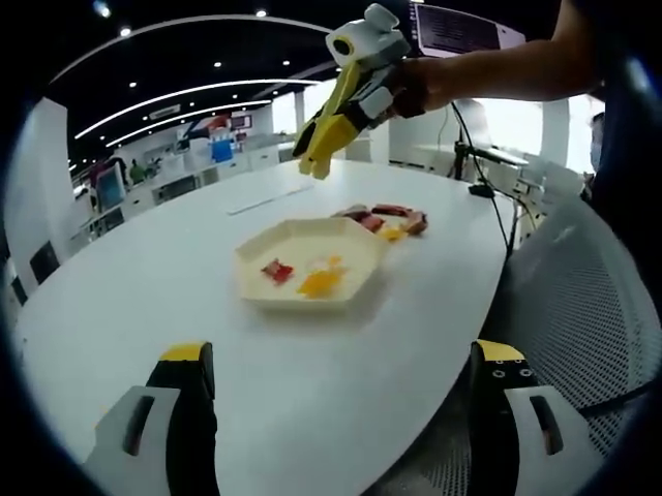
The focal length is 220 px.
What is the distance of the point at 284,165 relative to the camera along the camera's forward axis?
1.098 metres

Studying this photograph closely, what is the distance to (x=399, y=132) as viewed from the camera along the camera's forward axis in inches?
174.75

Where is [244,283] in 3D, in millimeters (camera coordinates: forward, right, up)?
(253, -119, -41)

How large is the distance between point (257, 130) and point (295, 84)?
177.6 centimetres

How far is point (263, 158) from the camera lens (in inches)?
91.05

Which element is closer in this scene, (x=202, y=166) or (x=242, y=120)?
(x=202, y=166)

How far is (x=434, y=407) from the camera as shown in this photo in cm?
13.4

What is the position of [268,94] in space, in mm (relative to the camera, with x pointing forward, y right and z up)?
(5130, -2170, 4755)

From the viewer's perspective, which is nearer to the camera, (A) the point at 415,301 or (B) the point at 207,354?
(B) the point at 207,354

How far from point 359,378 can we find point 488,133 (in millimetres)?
1237

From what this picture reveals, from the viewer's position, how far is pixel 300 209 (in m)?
0.515

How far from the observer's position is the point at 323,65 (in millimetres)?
3816

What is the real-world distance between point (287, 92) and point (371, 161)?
12.146 feet

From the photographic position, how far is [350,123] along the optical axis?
17.2cm

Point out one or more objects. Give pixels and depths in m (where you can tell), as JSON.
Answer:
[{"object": "cream hexagonal tray", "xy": [352, 242], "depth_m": 0.350}, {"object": "red packet", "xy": [275, 271], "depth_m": 0.282}, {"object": "orange wrapped packet", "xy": [321, 278], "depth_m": 0.247}, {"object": "mesh chair", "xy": [590, 300]}, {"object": "white table", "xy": [134, 300]}]

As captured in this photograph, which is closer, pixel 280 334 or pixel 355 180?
pixel 280 334

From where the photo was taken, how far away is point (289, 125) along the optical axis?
5.346 metres

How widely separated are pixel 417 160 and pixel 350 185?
14.935 ft
